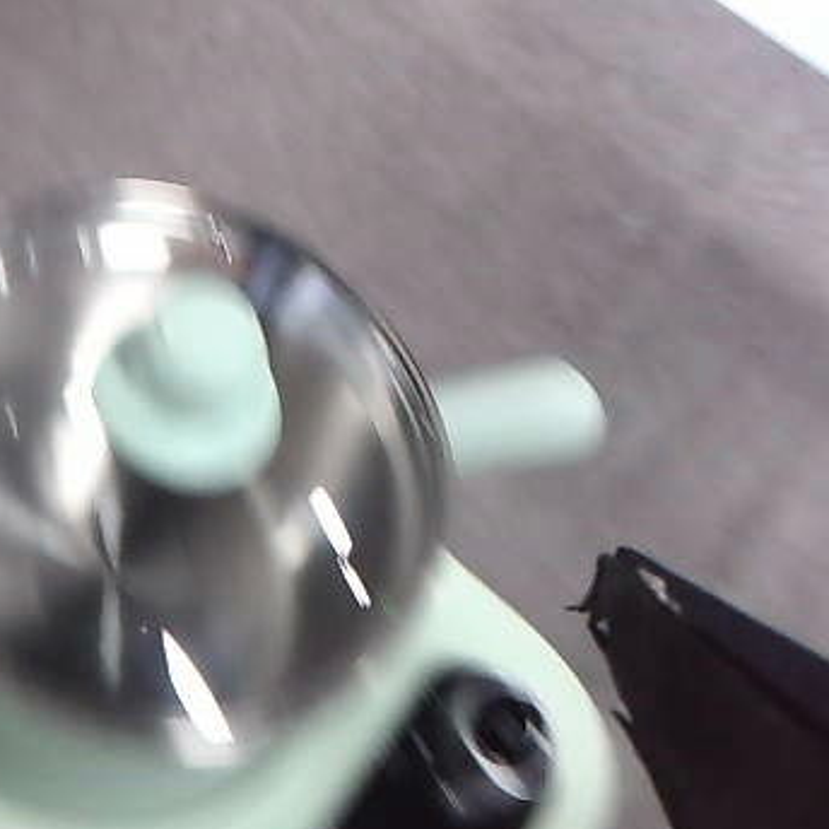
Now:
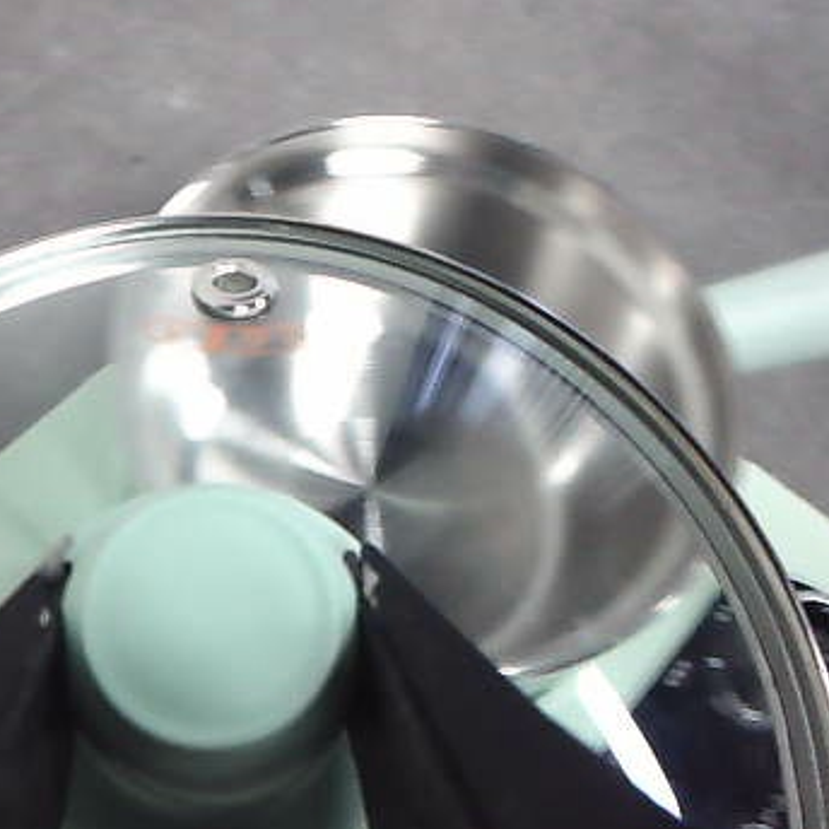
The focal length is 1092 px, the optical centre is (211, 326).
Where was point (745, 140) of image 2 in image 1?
[460, 278]
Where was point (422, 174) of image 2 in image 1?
[184, 266]
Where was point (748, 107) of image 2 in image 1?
[464, 250]
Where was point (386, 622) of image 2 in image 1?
on the gripper
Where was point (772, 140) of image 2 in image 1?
[482, 281]
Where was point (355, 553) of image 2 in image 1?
moved
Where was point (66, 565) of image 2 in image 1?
moved
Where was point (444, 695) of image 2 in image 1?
on the gripper
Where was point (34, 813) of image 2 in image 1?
on the gripper
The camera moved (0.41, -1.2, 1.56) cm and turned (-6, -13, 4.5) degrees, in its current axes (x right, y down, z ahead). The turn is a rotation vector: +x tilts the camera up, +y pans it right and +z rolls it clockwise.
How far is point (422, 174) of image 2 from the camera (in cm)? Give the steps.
Same point in image 1: (184, 266)
Lens distortion: small
Corrected for the turn = (184, 266) rotated by (6, 13, -4.5) degrees = (426, 140)
Disparity in y = 140 - 174 = -34 px
Pixels from centre = 140 - 326 = -186 px
Depth = (focal length * move down - pixels from centre * move ahead) / disparity = (1092 * (-1.2) - (-186) * 1.56) / (-34) = (-1310.4 - (-290.16)) / (-34) = -1020.24 / (-34) = 30.0 cm
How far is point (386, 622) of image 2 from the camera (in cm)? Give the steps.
Same point in image 1: it moves with the camera, so can't triangulate
Depth ≈ 10.1 cm
